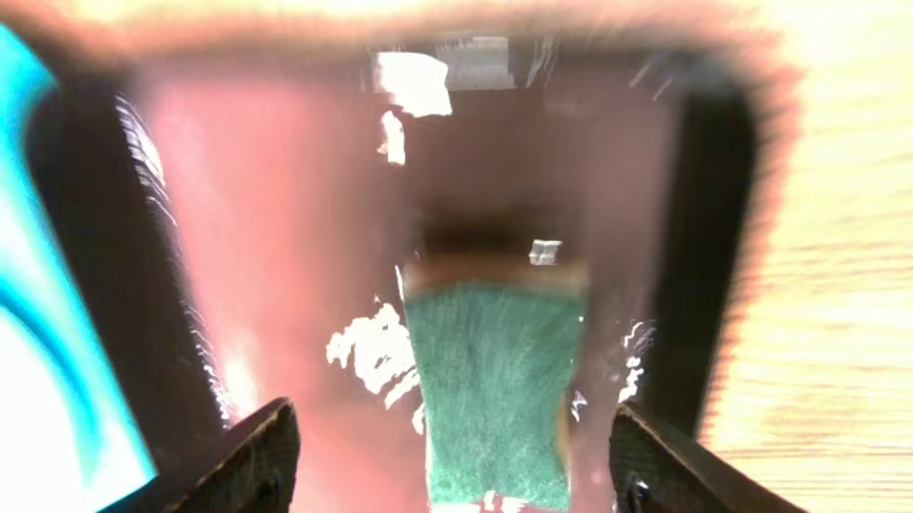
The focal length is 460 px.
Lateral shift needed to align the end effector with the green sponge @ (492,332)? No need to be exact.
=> right by 13 mm
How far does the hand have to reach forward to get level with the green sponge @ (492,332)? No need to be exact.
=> 57 mm
